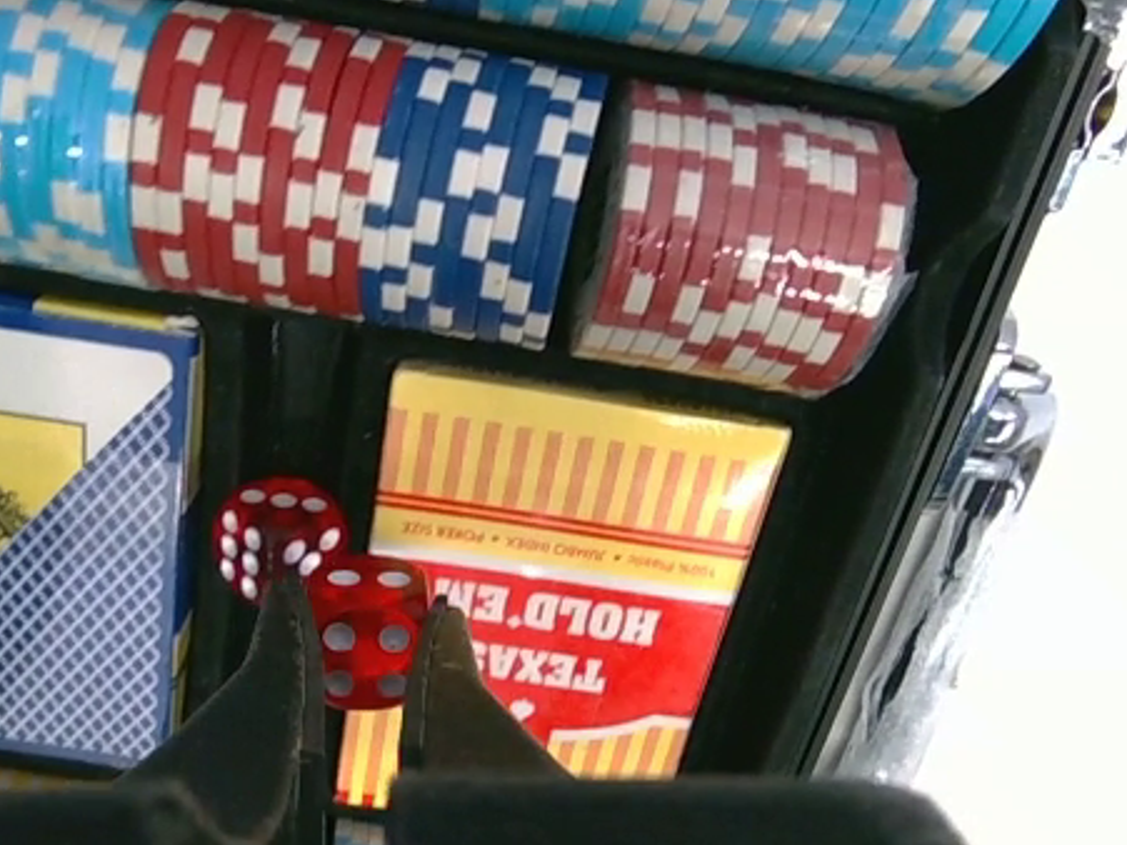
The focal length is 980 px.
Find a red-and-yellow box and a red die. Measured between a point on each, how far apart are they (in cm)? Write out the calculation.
Red-and-yellow box: at (585, 526), depth: about 16.6 cm
Red die: at (278, 521), depth: about 16.8 cm
Offset across the image: about 5.2 cm
Depth offset = 16.8 - 16.6 = 0.2 cm
Total distance = sqrt(offset across the image^2 + depth offset^2) = sqrt(5.2^2 + 0.2^2) = 5.2 cm
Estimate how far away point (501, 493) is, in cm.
16.4
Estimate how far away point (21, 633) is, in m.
0.179
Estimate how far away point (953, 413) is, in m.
0.147
